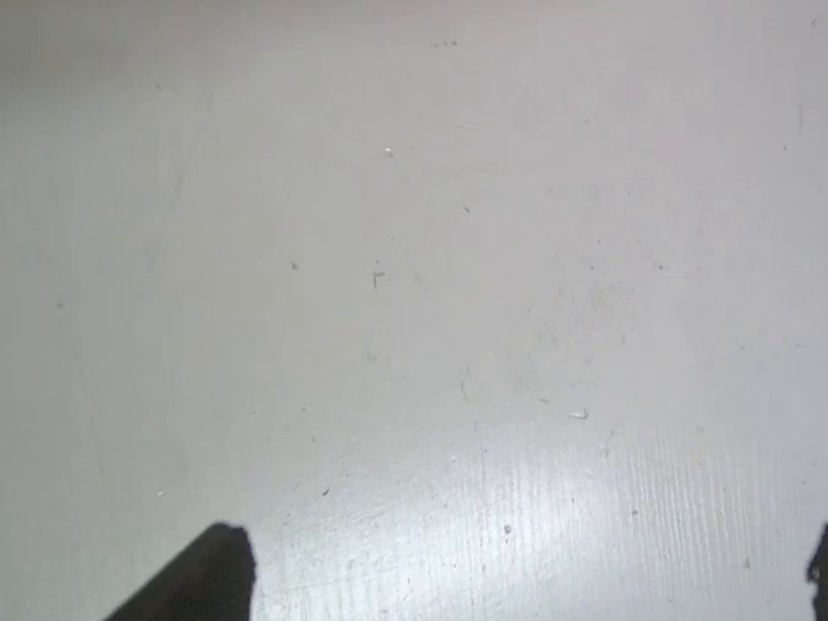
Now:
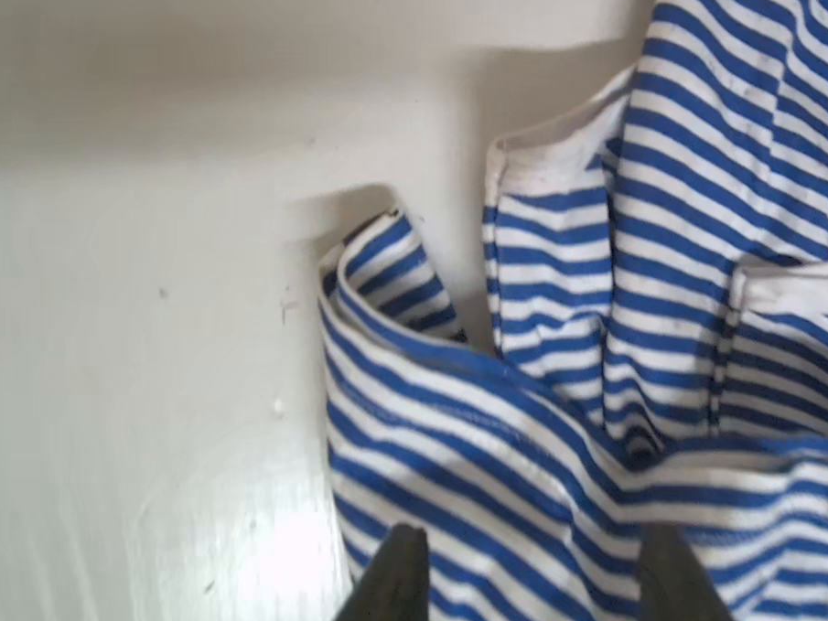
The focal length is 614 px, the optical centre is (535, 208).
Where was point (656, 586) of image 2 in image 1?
on the gripper
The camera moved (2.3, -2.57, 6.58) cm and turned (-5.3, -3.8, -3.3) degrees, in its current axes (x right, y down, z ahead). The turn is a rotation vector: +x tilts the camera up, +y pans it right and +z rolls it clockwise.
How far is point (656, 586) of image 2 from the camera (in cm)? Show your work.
Same point in image 1: it moves with the camera, so can't triangulate
Depth: about 8.3 cm
